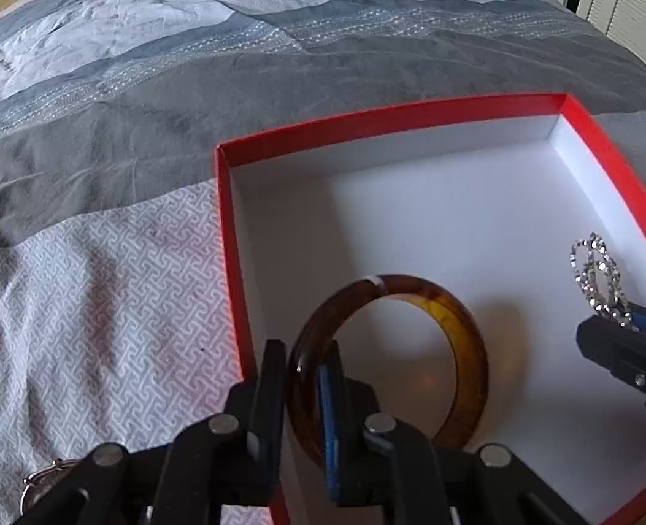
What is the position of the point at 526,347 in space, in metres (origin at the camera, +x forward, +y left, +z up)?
(0.149, -0.092, -0.038)

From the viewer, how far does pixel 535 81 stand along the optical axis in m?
0.25

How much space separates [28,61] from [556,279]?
2.083 feet

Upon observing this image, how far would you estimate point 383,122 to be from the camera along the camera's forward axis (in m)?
0.17

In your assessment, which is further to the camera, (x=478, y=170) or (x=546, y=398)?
(x=478, y=170)

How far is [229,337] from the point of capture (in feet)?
0.51

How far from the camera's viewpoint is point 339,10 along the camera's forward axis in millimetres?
333

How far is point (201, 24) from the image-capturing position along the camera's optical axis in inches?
13.10

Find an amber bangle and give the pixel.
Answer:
[461, 329]

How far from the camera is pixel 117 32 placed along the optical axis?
357mm

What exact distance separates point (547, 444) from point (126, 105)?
348mm

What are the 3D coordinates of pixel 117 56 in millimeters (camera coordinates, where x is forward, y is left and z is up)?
(315, 218, 221)

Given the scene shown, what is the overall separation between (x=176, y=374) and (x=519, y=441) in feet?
0.48

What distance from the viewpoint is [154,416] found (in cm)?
13.8

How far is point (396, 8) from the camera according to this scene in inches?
13.35

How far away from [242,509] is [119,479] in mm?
83

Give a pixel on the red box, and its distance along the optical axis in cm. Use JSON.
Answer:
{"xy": [367, 123], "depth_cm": 16.9}

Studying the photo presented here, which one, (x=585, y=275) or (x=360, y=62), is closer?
(x=585, y=275)

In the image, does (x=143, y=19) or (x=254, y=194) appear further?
(x=143, y=19)
